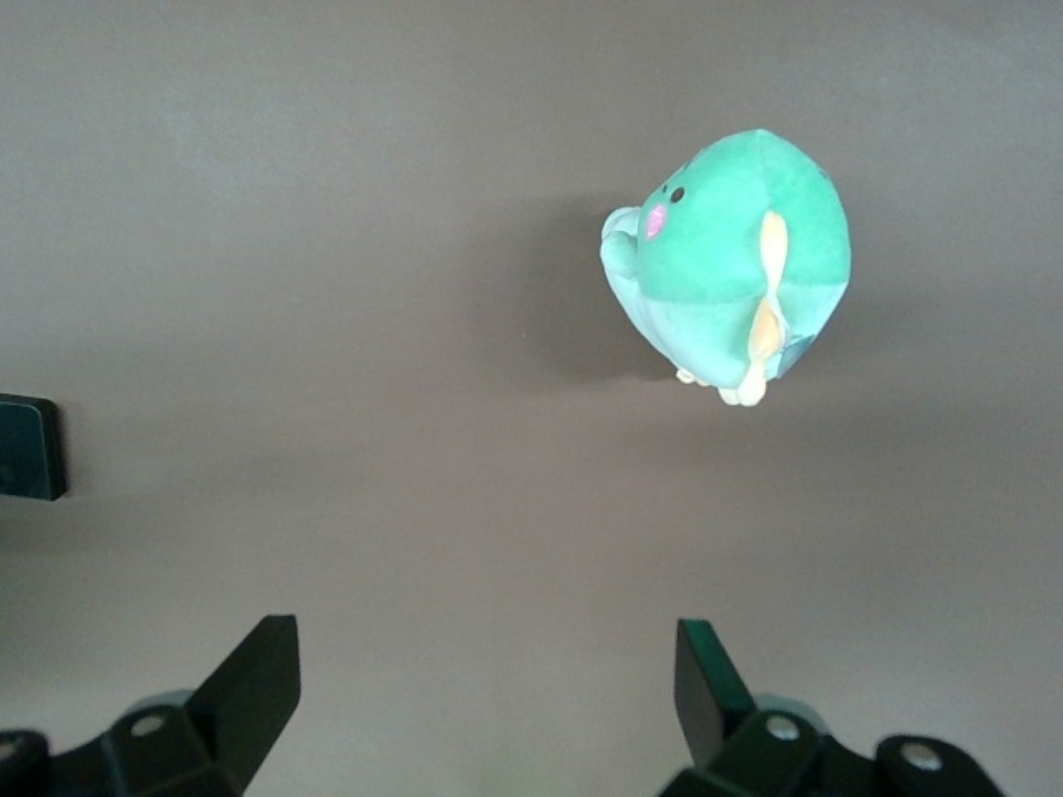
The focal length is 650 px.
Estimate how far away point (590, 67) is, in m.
0.431
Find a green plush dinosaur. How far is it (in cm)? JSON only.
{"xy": [731, 266], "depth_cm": 29.3}
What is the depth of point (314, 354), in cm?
49.4
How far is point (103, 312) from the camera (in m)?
0.490
